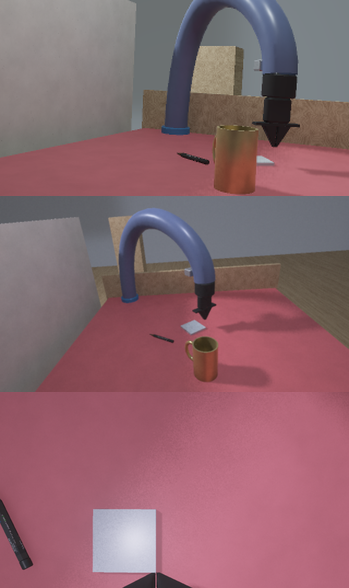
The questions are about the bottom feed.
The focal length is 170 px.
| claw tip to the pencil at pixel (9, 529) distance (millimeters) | 167 |
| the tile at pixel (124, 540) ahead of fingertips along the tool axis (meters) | 0.03 |
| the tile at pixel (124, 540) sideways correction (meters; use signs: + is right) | -0.03 |
